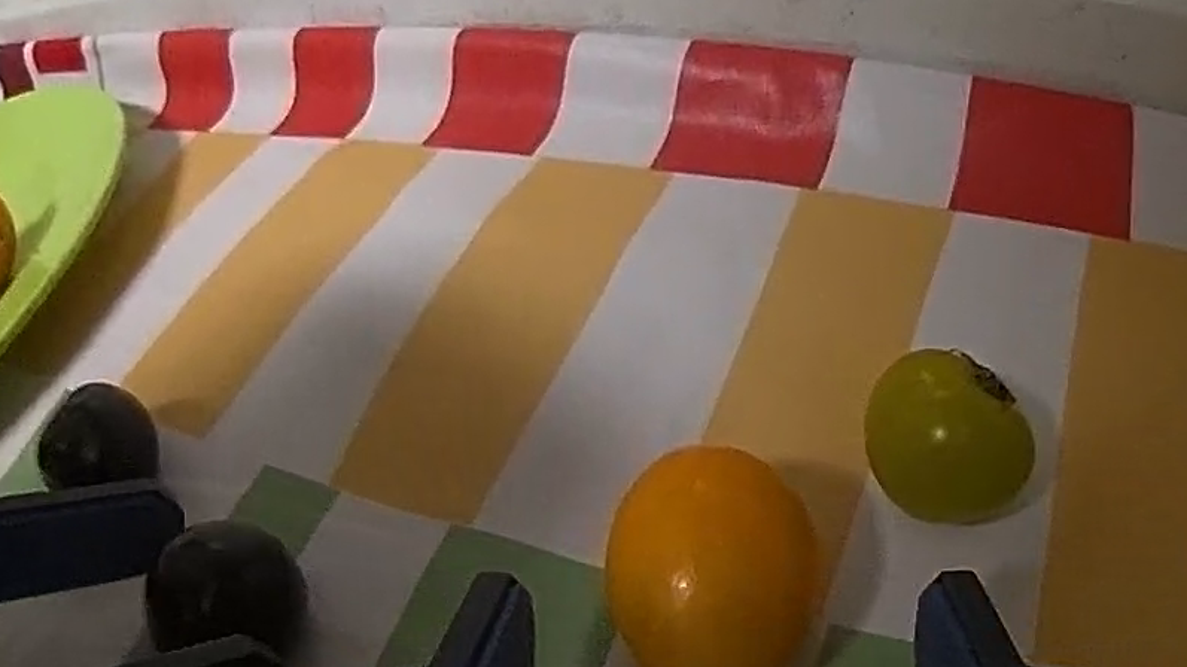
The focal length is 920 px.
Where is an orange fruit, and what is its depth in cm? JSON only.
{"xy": [711, 569], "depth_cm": 12.2}
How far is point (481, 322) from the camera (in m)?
0.197
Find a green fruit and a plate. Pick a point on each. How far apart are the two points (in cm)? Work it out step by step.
Green fruit: pixel (947, 435), depth: about 14.0 cm
Plate: pixel (40, 170), depth: about 25.4 cm
Difference in the image plane: about 28.6 cm
Depth difference = 25.4 - 14.0 = 11.4 cm
Total distance = sqrt(difference in the image plane^2 + depth difference^2) = sqrt(28.6^2 + 11.4^2) = 30.8 cm
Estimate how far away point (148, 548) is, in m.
0.140
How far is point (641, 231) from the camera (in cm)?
21.4
